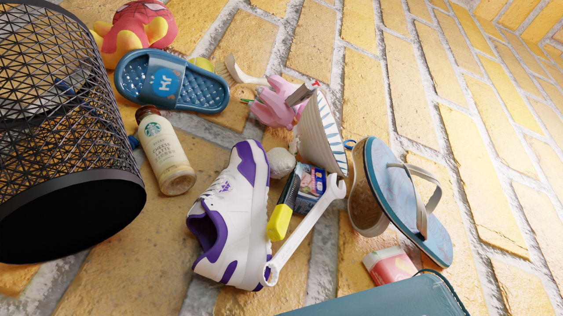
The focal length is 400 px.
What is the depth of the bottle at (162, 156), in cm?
63.7
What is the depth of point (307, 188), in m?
0.674
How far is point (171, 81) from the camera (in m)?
0.702
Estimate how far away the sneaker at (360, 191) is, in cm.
76.5
